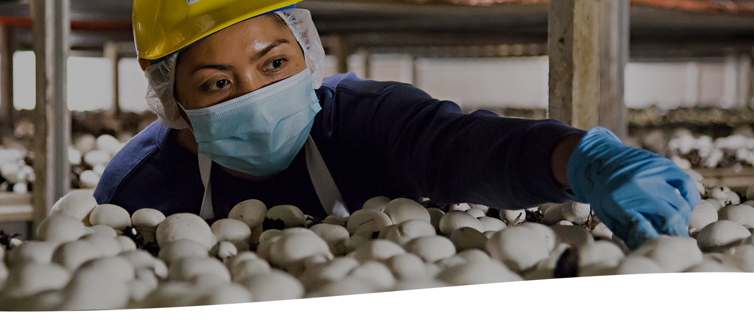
As for the white mushroom at (x=423, y=298) and the blue surgical mask at (x=258, y=127), the farther away is the blue surgical mask.
Taking its longest dimension, the white mushroom at (x=423, y=298) measures about 6 centimetres.
